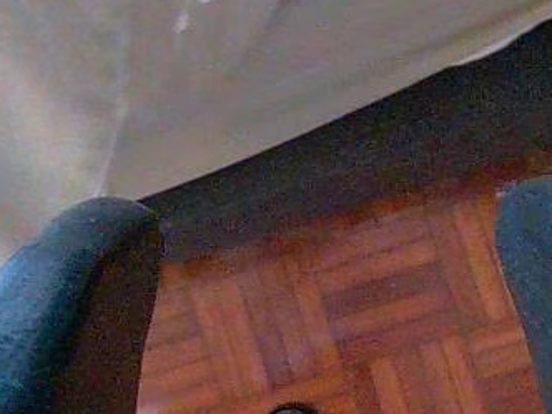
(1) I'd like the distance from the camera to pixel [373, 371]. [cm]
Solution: approximately 66.9 cm
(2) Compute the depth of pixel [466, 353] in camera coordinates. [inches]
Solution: approximately 25.8 in
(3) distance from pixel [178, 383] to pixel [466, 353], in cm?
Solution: approximately 29.7 cm
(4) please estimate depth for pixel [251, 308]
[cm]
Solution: approximately 68.6 cm
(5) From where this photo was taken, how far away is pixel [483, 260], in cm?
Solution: approximately 66.1 cm
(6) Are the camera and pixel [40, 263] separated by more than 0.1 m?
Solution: no
